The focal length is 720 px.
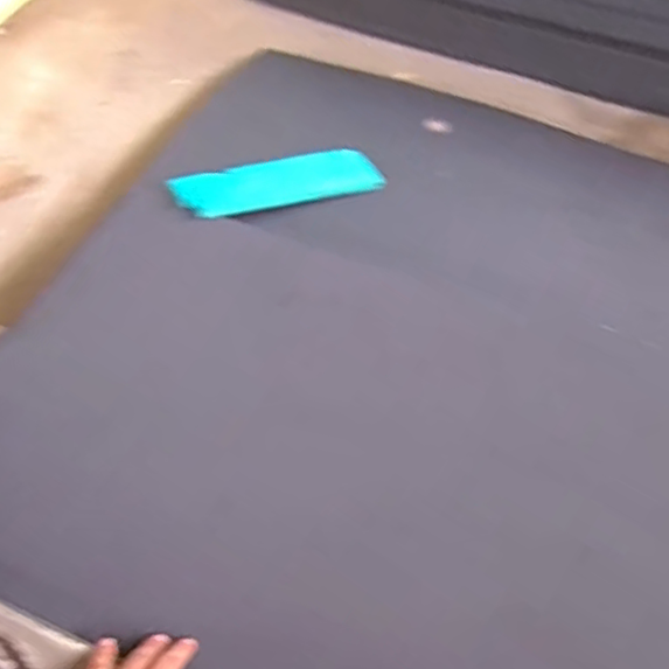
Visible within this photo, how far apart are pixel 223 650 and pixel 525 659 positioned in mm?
409

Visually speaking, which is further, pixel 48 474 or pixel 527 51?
pixel 527 51

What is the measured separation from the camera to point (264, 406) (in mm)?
947

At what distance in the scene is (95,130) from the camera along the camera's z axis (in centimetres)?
120.6

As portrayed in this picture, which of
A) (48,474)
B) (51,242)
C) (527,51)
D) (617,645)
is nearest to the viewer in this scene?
(48,474)

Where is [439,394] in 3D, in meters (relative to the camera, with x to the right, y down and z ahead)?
(0.147, 0.083, 0.992)

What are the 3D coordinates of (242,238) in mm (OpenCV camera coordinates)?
(-117, -121, 931)

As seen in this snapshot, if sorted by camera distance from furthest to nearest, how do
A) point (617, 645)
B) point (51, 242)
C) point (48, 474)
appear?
point (51, 242)
point (617, 645)
point (48, 474)

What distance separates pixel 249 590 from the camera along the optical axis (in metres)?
0.95

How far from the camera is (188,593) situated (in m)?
0.92

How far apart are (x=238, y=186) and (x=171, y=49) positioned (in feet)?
1.45

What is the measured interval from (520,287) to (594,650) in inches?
19.77

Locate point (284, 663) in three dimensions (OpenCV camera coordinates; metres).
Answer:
(-0.068, 0.446, 0.953)

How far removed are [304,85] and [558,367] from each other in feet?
1.86

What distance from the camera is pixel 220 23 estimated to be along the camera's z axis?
52.19 inches

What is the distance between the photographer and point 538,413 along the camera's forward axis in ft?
3.23

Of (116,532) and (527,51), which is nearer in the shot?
(116,532)

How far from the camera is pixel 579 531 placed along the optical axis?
0.96m

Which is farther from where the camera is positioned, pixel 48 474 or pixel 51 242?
pixel 51 242

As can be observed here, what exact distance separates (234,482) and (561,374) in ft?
1.54

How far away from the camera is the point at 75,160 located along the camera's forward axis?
1.18 metres

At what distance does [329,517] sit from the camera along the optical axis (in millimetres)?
982

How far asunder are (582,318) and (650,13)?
2.504ft
